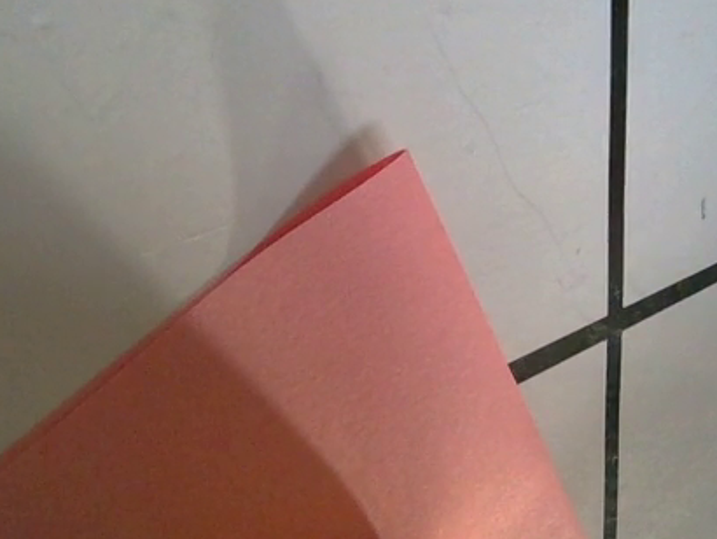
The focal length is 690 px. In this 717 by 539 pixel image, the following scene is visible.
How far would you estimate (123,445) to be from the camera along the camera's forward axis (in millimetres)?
65

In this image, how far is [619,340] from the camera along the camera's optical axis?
0.11 m

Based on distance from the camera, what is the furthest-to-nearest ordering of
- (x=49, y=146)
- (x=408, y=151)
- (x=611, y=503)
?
(x=611, y=503) → (x=408, y=151) → (x=49, y=146)

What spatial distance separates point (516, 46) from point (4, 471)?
0.07 m

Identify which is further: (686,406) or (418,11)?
(686,406)

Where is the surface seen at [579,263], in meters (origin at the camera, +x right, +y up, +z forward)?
(0.032, 0.001, 0.100)

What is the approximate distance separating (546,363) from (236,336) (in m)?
0.05

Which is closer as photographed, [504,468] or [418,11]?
[418,11]

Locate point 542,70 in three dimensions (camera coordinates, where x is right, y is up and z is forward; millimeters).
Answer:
(23, 25, 89)

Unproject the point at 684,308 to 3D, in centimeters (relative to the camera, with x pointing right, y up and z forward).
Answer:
(5.8, -0.7, 12.0)

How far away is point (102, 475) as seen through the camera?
0.06 meters

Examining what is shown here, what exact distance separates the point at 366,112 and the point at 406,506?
49 mm

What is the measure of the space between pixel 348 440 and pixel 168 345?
0.083 feet

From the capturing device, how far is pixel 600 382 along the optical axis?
109 mm

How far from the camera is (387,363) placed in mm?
81

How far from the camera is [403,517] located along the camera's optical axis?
0.286 ft

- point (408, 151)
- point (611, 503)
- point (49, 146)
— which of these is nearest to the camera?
point (49, 146)

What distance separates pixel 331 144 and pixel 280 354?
2.2 cm

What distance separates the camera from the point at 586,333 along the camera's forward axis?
0.343 ft

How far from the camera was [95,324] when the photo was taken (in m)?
0.06

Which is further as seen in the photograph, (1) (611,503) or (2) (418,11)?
(1) (611,503)

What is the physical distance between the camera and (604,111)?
0.319ft
